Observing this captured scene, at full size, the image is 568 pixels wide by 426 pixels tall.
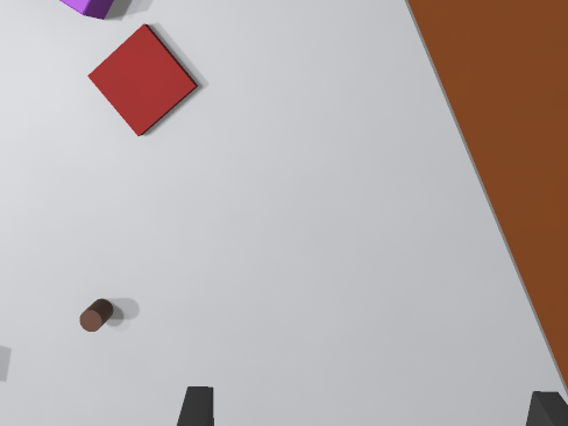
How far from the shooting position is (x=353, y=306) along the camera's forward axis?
1.417ft

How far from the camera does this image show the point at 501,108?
1004mm

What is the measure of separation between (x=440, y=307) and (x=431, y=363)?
4.0 centimetres

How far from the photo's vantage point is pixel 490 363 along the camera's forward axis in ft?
1.414

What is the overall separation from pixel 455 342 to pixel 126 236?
0.235 metres

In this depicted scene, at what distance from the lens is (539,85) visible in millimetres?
991

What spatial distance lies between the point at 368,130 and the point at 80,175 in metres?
0.197

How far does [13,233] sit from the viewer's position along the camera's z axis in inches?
17.49

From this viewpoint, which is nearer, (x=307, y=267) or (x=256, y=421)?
(x=307, y=267)

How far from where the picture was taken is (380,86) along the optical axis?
15.70 inches

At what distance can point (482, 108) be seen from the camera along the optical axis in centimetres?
100.7

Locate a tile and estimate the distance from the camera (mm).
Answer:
[142,79], 404 mm

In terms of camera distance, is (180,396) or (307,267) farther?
(180,396)

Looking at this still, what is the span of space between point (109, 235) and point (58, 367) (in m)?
0.110

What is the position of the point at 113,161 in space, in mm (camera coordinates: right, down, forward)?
(-116, -35, 426)

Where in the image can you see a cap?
[96, 314]

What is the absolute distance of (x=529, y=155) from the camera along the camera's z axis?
1.016 m

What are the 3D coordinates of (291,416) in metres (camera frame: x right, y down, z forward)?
(0.005, 0.144, 0.454)
